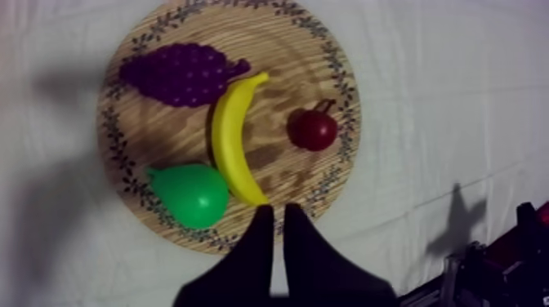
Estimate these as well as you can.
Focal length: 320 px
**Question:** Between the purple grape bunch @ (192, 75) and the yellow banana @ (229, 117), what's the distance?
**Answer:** 6.0 cm

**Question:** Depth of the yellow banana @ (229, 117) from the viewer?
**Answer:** 33.3 cm

